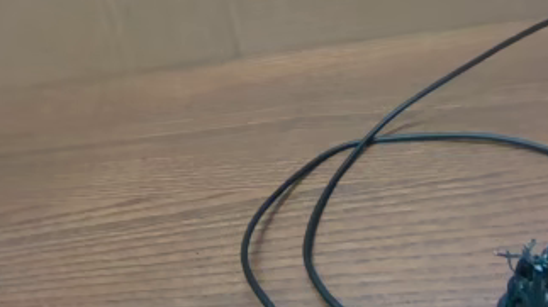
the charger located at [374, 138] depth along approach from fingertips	312 mm.
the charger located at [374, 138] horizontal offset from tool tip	103 mm right.
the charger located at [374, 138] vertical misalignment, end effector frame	155 mm down.
